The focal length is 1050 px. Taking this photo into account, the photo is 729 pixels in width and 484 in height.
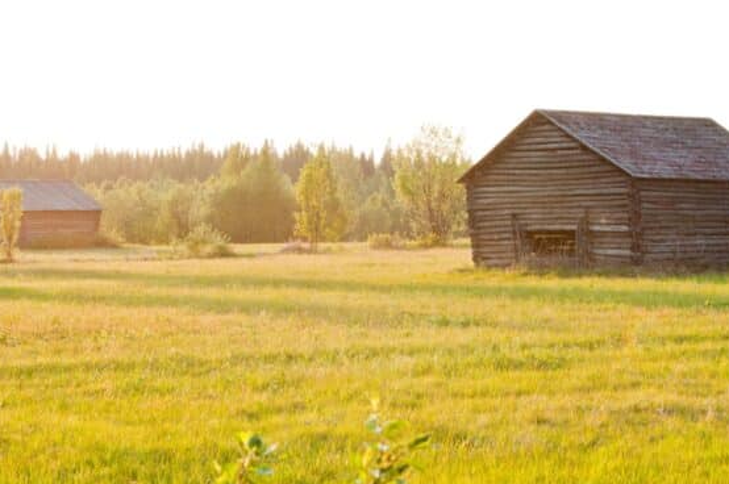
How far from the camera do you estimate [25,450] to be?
9.27 m

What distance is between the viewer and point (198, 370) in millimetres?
14550

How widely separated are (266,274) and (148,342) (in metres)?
23.6

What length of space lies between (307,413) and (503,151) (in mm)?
33104

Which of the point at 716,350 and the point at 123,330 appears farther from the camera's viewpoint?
the point at 123,330

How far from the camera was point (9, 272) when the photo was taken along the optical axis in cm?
4382

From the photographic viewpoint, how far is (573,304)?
25620 mm

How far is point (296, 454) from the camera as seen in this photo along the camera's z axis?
920 cm

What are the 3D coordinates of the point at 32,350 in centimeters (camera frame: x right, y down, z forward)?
(-536, 175, 1676)

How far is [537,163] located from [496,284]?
9.16 meters

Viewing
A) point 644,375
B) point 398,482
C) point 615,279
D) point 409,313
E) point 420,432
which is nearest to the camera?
point 398,482

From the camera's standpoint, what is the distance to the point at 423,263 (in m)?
50.0

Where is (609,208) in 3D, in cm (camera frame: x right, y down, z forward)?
(913, -127, 3972)

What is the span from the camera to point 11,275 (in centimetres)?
4186

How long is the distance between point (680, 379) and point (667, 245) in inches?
1070

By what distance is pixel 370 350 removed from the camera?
664 inches

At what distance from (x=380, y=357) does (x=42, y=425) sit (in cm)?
666

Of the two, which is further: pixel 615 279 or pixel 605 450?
pixel 615 279

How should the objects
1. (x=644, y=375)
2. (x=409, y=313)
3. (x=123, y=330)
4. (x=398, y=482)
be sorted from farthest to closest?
(x=409, y=313) → (x=123, y=330) → (x=644, y=375) → (x=398, y=482)

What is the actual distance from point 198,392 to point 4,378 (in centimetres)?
302

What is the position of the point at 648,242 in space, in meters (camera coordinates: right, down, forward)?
(10.41, 0.01, 39.32)

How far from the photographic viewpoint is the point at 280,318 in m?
22.2

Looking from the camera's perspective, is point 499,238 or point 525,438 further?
point 499,238
